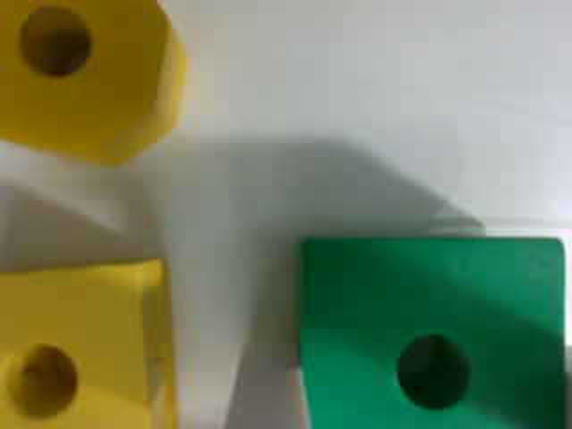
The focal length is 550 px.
Operator: How far is the point at (61, 218) from where the picture was taken?
Robot: 0.16 m
Operator: At what distance from the camera does the point at (301, 68) appear?
Robot: 0.16 m
Operator: How far into the scene is the point at (431, 109), counting from the camera?
Robot: 0.16 m
